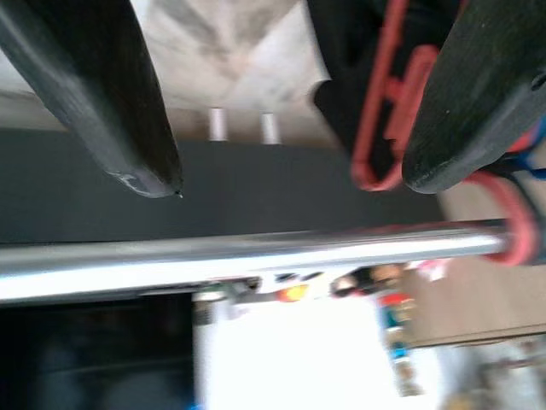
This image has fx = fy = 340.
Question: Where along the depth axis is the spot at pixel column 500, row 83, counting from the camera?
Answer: 0.063 metres.

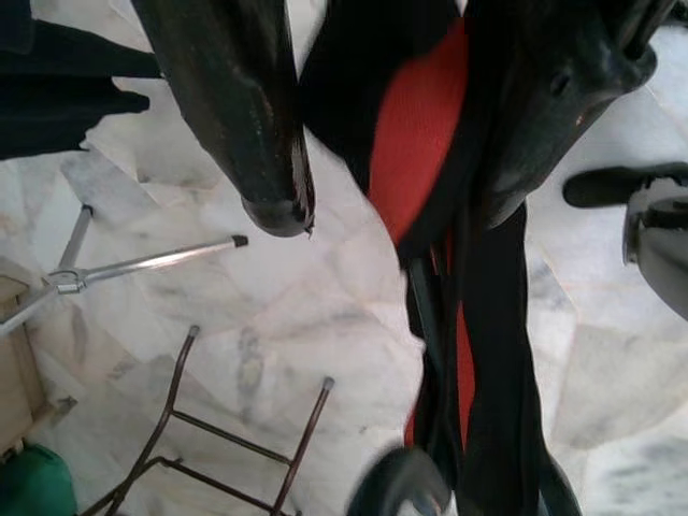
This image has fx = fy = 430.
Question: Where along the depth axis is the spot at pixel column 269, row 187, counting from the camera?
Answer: 0.074 metres.

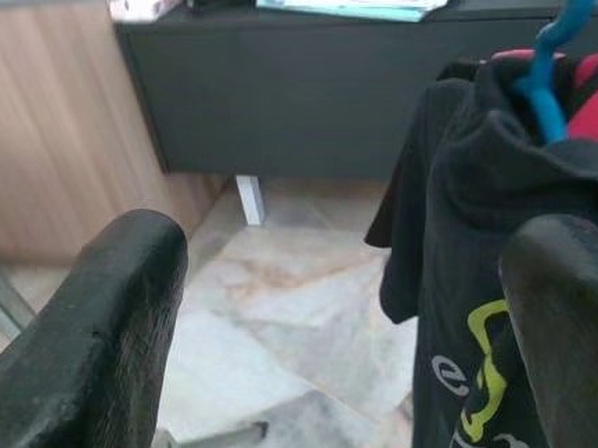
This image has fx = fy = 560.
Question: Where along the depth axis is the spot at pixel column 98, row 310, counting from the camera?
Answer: 0.069 metres.

